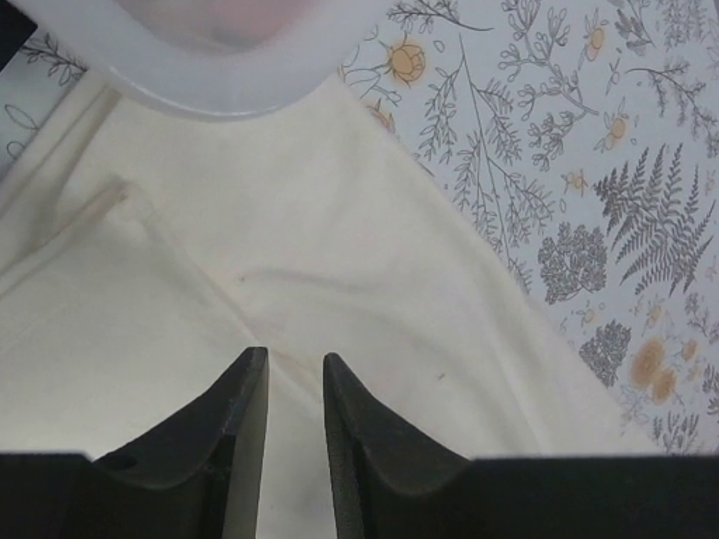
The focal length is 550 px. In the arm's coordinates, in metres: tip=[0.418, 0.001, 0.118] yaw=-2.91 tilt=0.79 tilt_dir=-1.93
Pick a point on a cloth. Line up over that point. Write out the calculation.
Cloth: pixel (153, 244)
Where the gripper would land: (180, 287)
Gap right in the picture ≈ -0.010 m
Gap up in the picture ≈ 0.019 m
Picture right, in the arm's axes = (cos(yaw), sin(yaw)) = (cos(-2.91), sin(-2.91)) = (-0.973, -0.230)
Picture up, in the arm's axes = (-sin(yaw), cos(yaw)) = (0.230, -0.973)
Move = gap right × picture right + gap up × picture up = -0.010 × (-0.973, -0.230) + 0.019 × (0.230, -0.973) = (0.014, -0.016) m
New position = tip + move = (0.418, 0.001) + (0.014, -0.016) = (0.432, -0.015) m
Distance to move = √(0.014² + (-0.016)²) = 0.021 m
Lined up already (within 0.02 m)? 0.021 ≥ 0.02, so no
